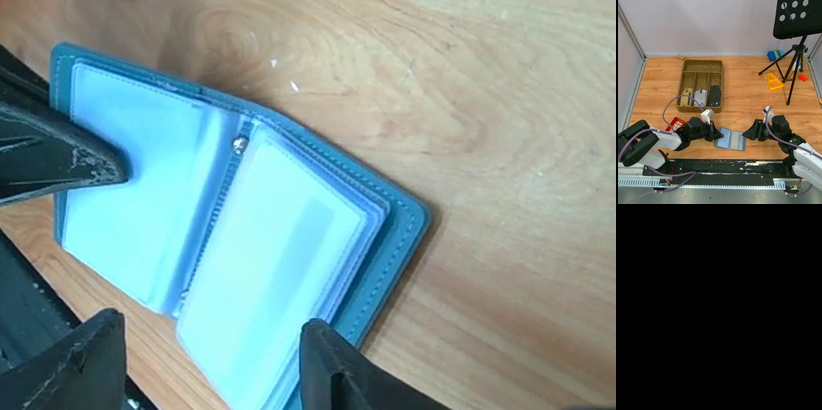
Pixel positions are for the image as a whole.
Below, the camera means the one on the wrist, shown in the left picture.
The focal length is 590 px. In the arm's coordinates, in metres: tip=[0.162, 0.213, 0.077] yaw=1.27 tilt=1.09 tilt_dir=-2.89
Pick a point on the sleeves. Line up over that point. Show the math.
Sleeves: pixel (276, 272)
Where the gripper would land: (342, 306)
Offset right in the image: about -0.026 m
Offset up in the image: about 0.011 m
Image right, in the arm's axes = (cos(yaw), sin(yaw)) = (cos(1.27), sin(1.27)) = (0.296, 0.955)
Image up, in the arm's axes = (-sin(yaw), cos(yaw)) = (-0.955, 0.296)
Move = offset right * image right + offset up * image up = -0.026 * (0.296, 0.955) + 0.011 * (-0.955, 0.296) = (-0.018, -0.022) m
Goal = tip + move = (0.162, 0.213) + (-0.018, -0.022) = (0.144, 0.191) m
Length of the move = sqrt((-0.018)^2 + (-0.022)^2) = 0.028 m
Lined up already (within 0.02 m)? 0.028 >= 0.02, so no
